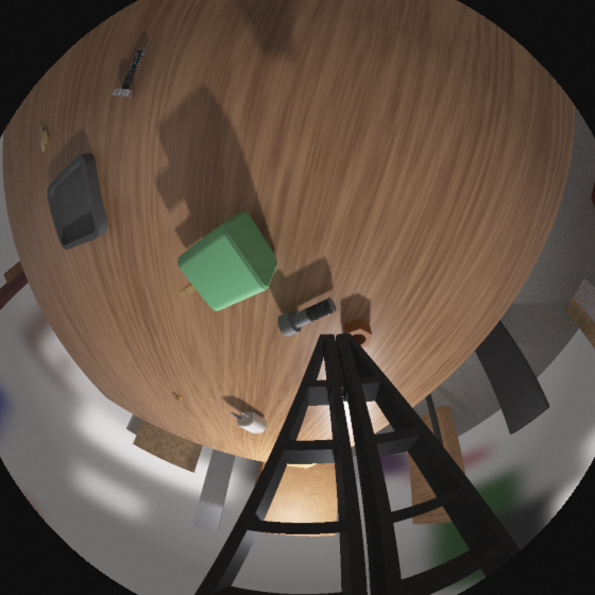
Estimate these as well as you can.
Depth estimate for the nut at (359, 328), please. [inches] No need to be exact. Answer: Somewhere near 5 inches.
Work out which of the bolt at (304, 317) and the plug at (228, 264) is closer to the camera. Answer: The closer one is the plug.
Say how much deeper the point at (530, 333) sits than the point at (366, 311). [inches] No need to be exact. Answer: 41 inches more distance.
